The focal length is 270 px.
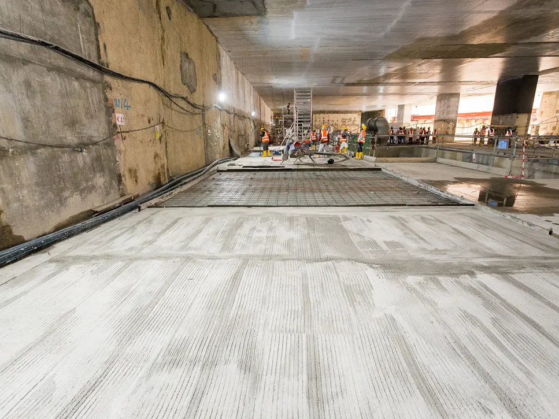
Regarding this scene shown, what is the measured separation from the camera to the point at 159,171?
5511 mm

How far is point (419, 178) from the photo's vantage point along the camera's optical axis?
253 inches

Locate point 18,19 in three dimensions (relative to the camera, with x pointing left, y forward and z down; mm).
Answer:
(2557, 2741, -1858)

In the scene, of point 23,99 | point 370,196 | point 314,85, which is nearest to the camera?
point 23,99

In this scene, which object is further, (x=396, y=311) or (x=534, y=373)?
(x=396, y=311)

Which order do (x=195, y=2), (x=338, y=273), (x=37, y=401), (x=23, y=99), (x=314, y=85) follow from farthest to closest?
(x=314, y=85) → (x=195, y=2) → (x=23, y=99) → (x=338, y=273) → (x=37, y=401)

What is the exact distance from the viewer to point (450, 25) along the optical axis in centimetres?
766

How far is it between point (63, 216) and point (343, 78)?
15389 millimetres

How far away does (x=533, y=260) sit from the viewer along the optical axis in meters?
2.33

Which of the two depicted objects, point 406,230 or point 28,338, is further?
point 406,230

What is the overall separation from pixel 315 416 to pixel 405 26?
31.5 feet

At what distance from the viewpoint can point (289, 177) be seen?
684 cm

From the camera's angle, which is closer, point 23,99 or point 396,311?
point 396,311

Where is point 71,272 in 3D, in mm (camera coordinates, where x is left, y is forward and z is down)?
(1695, 2280, 515)

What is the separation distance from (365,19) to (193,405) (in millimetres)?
8954

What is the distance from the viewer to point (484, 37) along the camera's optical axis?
28.0ft

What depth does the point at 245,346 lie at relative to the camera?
1493mm

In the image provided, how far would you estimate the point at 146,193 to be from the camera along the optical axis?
16.4ft

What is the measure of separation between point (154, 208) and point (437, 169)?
26.4 feet

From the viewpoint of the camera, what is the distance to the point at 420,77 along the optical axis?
14973 mm

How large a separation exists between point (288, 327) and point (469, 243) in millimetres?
2197

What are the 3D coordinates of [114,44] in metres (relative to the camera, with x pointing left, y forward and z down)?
(2.45, 4.13, -2.45)

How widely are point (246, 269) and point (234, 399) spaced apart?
3.75 ft
